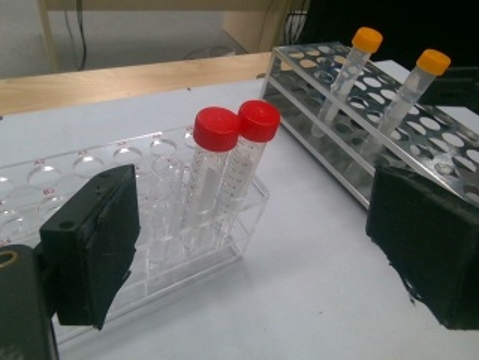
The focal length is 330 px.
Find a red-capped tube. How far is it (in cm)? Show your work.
Pixel: (217, 135)
Edges: (193, 129), (238, 129)
Size in the image = 238 - 193 = 45 px
Actual size ≈ 2.0 cm
Depth = focal length * actual size / size in the image = 330 * 2.0 / 45 = 14.7 cm
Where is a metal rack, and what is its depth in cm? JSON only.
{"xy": [427, 135], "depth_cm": 27.1}
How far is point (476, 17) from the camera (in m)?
0.92
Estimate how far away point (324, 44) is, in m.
0.38
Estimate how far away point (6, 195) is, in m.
0.17
